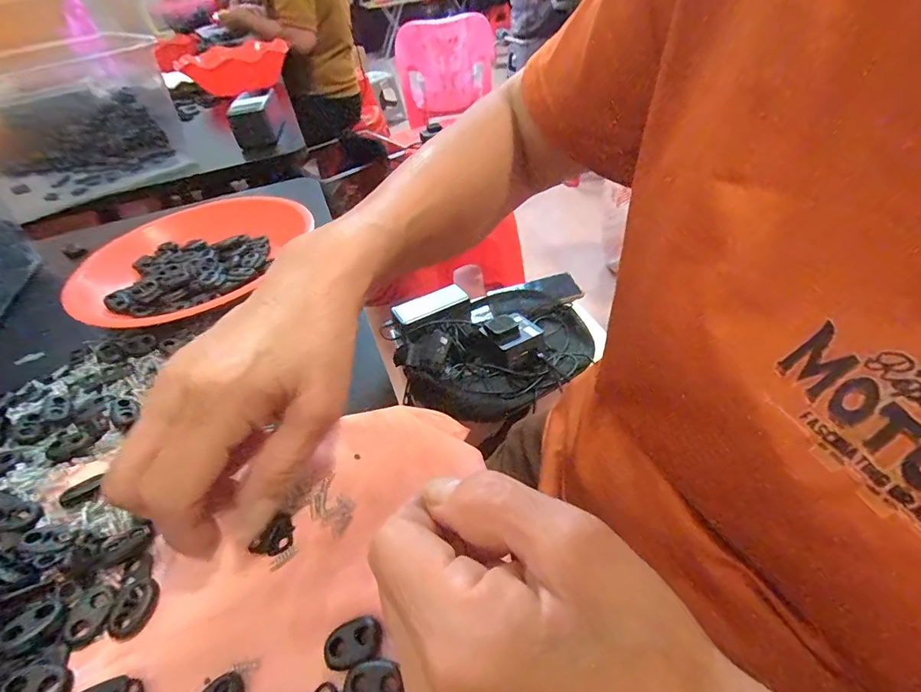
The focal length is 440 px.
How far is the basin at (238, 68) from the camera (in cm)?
95.0
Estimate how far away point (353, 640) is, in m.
0.164
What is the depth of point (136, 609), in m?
0.180
